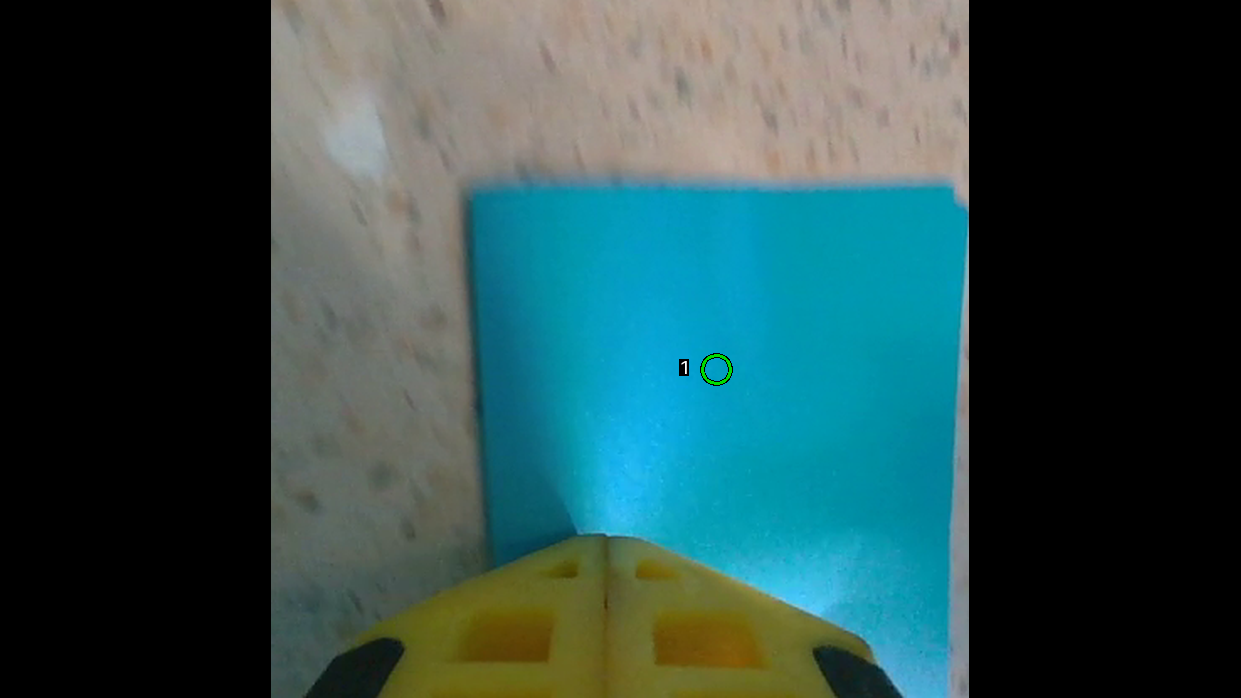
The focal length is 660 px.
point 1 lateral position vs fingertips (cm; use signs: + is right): +1.7
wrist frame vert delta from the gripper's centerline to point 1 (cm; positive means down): -2.0
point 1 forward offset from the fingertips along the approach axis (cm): 2.4
